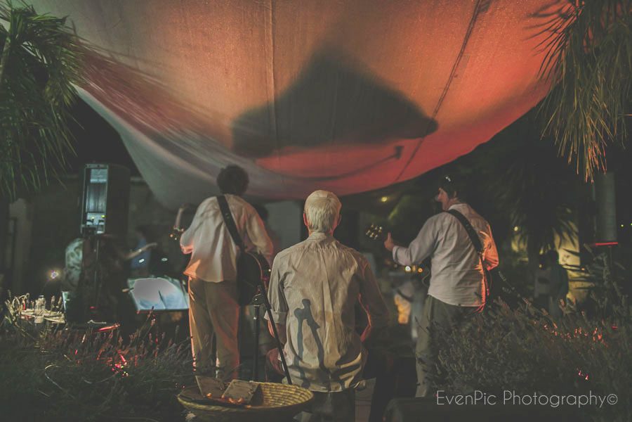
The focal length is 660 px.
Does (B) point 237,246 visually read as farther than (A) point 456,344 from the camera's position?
Yes

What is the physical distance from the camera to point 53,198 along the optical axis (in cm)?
1195

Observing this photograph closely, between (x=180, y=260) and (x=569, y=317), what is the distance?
8780 millimetres

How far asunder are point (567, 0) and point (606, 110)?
0.52 meters

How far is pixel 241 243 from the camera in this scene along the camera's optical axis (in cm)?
383

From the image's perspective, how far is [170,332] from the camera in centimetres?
623

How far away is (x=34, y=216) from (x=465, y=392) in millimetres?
11024

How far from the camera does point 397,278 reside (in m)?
10.3

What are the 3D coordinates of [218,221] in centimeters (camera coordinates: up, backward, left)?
(-6, -384, 57)

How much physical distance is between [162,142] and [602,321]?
267 cm

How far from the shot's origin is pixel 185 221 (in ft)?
32.6

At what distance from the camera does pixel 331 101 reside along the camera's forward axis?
331 centimetres

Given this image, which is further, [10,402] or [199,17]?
[199,17]

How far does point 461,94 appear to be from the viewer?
3393mm

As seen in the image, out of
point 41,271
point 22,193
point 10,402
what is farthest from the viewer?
point 41,271

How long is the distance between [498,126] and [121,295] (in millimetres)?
5497

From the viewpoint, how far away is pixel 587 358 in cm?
226

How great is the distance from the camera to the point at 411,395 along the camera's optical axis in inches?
165

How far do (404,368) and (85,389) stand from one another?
2.42 metres

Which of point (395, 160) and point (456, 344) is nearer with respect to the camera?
point (456, 344)

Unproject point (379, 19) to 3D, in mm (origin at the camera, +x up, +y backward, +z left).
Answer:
(821, -2836, -273)

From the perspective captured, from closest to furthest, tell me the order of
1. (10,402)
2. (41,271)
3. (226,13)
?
1. (10,402)
2. (226,13)
3. (41,271)

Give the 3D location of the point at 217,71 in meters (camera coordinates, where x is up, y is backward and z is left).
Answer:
(0.66, -3.11, 0.46)
